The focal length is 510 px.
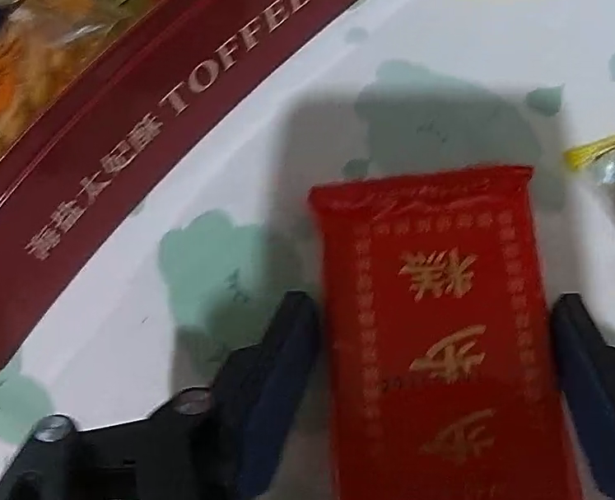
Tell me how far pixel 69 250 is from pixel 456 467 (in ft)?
0.41

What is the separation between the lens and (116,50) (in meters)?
0.12

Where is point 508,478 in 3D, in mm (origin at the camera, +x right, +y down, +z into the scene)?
(39, 49, 93)

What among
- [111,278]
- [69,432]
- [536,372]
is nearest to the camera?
[69,432]

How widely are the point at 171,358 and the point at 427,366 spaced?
73 millimetres

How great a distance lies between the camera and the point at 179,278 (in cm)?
14.8

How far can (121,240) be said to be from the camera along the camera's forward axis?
15.9cm

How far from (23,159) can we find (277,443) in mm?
93

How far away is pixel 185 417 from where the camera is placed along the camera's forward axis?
8.3 cm

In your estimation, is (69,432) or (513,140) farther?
(513,140)

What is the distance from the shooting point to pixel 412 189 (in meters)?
0.12

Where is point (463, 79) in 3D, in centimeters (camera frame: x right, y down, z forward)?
(4.9, -5.4, 14.9)

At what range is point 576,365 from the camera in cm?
8.8

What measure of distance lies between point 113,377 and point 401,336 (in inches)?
3.49

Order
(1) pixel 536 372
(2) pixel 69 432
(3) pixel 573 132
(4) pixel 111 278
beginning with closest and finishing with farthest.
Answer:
(2) pixel 69 432, (1) pixel 536 372, (3) pixel 573 132, (4) pixel 111 278

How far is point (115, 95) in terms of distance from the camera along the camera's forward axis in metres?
0.13

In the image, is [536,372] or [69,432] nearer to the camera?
[69,432]

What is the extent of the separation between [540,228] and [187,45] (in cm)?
11.2

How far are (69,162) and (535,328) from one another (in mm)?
127

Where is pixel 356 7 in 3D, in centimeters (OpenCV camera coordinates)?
(1.6, -8.9, 17.2)

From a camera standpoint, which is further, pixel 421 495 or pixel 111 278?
pixel 111 278

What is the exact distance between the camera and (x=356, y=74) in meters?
0.16

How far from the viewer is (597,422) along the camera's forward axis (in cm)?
7.7
